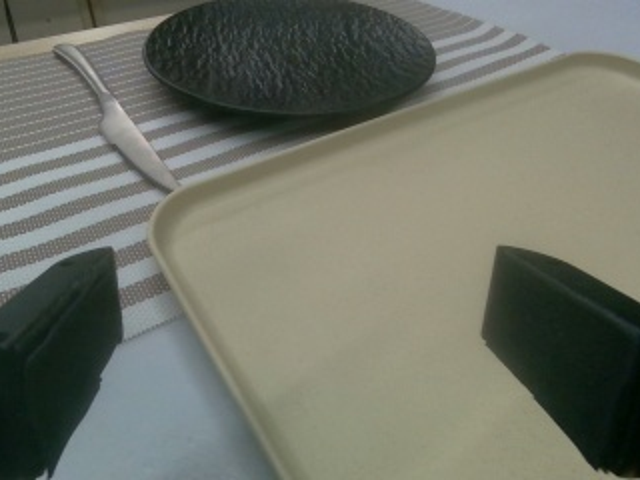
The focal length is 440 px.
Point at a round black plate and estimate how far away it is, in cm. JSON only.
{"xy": [279, 57], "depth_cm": 32.9}
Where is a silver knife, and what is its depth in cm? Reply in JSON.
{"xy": [121, 133], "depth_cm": 27.0}
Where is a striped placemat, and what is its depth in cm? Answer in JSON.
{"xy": [53, 199], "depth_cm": 22.6}
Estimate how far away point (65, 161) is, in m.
0.25
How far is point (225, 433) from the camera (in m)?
0.15
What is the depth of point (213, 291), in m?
0.18
